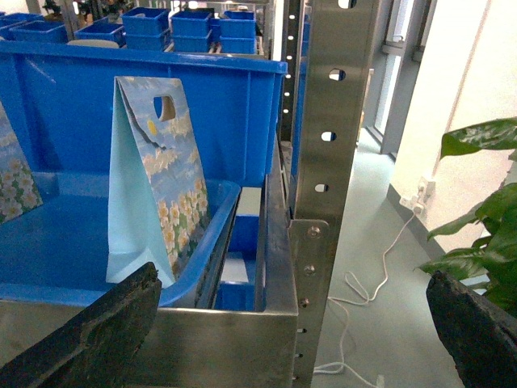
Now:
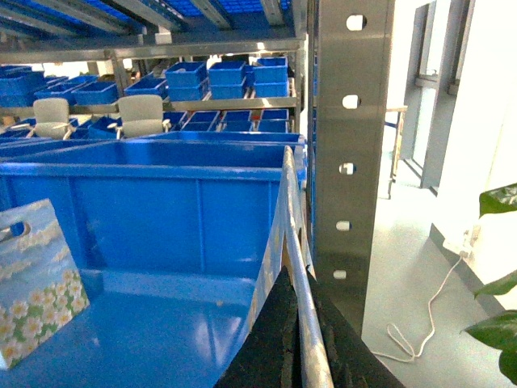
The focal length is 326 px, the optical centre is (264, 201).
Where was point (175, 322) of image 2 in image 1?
hidden
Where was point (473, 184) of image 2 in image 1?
[431, 144]
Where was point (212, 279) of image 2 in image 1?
hidden
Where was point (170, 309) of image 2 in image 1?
hidden
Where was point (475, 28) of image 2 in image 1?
out of view
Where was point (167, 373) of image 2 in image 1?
hidden
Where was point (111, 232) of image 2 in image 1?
[66, 127]
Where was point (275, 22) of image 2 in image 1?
out of view
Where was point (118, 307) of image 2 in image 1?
[76, 204]
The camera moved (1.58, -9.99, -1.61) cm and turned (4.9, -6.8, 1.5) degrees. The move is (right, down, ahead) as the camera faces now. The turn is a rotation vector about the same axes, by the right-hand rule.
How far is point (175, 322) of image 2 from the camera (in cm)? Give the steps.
In image 1: hidden, so can't triangulate
Depth: about 41.3 cm
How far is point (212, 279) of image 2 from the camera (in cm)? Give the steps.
In image 1: hidden, so can't triangulate
Depth: about 46.0 cm
